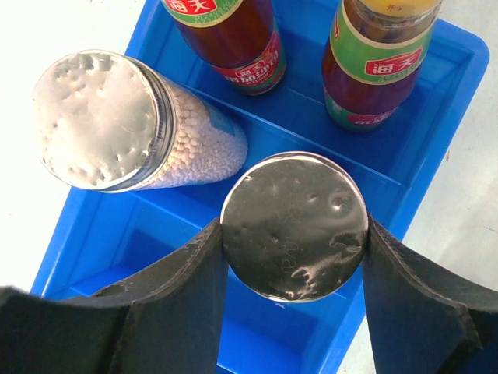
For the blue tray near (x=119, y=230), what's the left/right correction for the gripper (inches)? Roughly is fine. left 6 inches
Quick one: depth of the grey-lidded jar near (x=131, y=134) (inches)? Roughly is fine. 5 inches
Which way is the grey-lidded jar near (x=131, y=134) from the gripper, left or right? left
